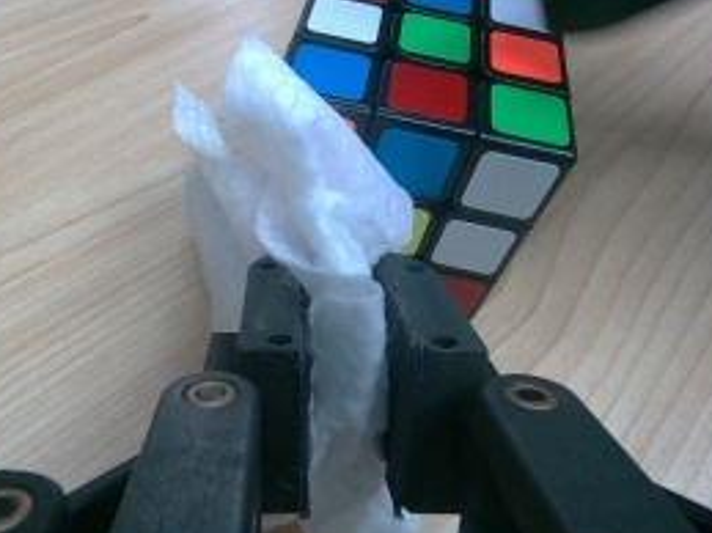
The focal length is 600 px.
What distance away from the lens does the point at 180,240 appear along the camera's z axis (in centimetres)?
15.3

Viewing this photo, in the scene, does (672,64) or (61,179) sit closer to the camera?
(61,179)

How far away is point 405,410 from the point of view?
7.8cm

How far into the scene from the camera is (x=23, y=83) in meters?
0.178

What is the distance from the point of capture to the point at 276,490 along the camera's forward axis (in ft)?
0.250

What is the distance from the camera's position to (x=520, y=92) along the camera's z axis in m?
0.105

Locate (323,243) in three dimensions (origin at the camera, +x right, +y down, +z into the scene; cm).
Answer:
(-0.5, -0.3, 8.6)

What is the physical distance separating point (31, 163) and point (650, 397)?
0.173 meters

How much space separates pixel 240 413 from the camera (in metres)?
0.066

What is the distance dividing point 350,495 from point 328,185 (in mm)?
46

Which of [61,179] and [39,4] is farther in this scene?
[39,4]

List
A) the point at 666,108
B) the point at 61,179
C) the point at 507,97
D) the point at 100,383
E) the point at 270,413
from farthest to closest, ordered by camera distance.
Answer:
the point at 666,108
the point at 61,179
the point at 100,383
the point at 507,97
the point at 270,413

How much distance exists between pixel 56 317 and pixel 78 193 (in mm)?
40

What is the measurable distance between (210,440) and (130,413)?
72 mm

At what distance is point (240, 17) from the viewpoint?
0.719 ft

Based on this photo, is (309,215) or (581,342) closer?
(309,215)

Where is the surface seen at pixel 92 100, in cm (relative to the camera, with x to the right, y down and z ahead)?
(-8.3, -5.2, 17.9)

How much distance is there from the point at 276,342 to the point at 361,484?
2.7cm

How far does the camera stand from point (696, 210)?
19.9 cm

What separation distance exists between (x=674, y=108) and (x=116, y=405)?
0.707 ft

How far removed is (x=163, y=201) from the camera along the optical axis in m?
0.160

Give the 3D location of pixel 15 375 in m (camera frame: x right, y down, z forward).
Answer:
(-0.075, 0.024, 0.122)

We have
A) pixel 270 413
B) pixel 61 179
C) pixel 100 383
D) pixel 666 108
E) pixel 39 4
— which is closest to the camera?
pixel 270 413
